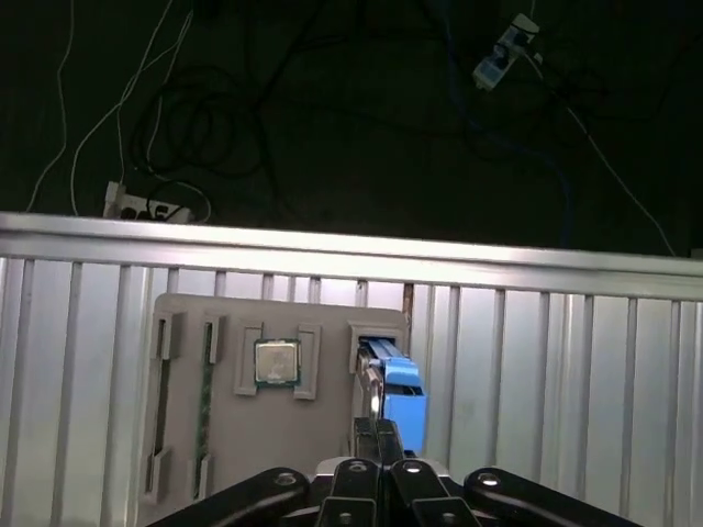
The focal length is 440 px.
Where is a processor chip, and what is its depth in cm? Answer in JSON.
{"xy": [277, 357], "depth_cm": 34.5}
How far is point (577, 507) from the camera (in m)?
0.097
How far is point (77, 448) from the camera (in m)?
0.356
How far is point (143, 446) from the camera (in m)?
0.337
